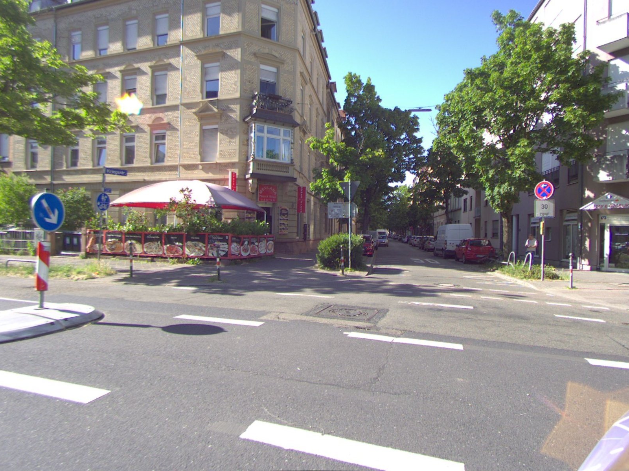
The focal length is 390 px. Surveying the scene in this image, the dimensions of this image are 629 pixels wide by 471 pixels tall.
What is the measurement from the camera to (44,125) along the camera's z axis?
45.2ft

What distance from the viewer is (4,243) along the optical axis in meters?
20.1

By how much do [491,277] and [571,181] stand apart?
9.57 metres

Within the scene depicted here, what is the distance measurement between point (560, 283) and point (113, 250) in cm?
1767

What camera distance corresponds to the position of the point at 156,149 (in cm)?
2474

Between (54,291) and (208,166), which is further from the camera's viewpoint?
(208,166)

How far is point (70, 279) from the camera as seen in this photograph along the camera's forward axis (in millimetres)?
11465

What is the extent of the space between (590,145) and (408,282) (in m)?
10.0

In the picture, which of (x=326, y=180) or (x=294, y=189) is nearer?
(x=326, y=180)

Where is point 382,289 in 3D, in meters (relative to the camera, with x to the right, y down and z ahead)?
(1.75, 1.34, 10.08)

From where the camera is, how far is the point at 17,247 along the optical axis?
19895mm

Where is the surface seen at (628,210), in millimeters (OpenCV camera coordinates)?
(13420, -1041, 16738)

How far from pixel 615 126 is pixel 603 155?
179 cm

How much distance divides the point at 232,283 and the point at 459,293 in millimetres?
5961

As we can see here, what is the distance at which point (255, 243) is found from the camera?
59.5 feet

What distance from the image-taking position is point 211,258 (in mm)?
16018

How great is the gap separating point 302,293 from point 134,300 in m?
3.57

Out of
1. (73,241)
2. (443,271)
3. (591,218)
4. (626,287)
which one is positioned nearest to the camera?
(626,287)

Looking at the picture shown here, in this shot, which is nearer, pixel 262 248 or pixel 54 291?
pixel 54 291

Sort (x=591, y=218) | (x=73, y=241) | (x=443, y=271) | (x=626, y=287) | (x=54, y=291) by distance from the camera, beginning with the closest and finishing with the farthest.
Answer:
(x=54, y=291) < (x=626, y=287) < (x=443, y=271) < (x=591, y=218) < (x=73, y=241)

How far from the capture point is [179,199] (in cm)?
1685

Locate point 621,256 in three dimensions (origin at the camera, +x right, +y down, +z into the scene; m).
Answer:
(16.62, 1.06, 21.18)

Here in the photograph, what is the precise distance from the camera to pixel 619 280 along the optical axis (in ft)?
42.5
